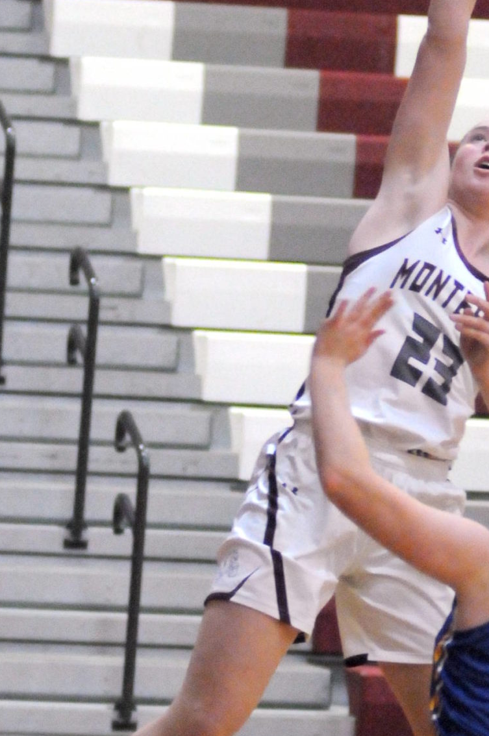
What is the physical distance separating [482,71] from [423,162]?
1013 cm

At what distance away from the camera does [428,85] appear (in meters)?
7.76

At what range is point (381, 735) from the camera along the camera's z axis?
13.1 m

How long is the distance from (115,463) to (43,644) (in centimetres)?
135

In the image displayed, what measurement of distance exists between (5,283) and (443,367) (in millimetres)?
7392

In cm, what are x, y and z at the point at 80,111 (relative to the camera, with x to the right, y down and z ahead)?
(-60, -93, 1703)

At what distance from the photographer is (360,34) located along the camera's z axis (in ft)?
57.6

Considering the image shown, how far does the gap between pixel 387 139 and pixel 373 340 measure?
389 inches

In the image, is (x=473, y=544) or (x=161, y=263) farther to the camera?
(x=161, y=263)

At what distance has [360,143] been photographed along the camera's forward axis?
1657cm

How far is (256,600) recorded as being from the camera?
730 centimetres

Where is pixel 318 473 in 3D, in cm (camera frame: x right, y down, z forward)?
(11, 15, 675)

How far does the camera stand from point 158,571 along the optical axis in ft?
46.2

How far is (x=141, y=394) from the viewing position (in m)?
15.3

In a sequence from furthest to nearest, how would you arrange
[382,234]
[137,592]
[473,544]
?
[137,592] > [382,234] > [473,544]

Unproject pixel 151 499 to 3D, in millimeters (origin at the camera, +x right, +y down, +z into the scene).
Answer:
(-285, 404, 14387)

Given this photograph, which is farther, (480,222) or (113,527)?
(113,527)

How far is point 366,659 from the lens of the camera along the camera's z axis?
25.3ft

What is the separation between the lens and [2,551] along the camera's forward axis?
14.0 m

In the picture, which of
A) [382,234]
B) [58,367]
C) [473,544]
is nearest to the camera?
[473,544]

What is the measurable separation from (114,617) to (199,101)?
3.85m

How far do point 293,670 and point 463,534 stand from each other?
7845 mm

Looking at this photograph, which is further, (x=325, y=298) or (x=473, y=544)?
(x=325, y=298)
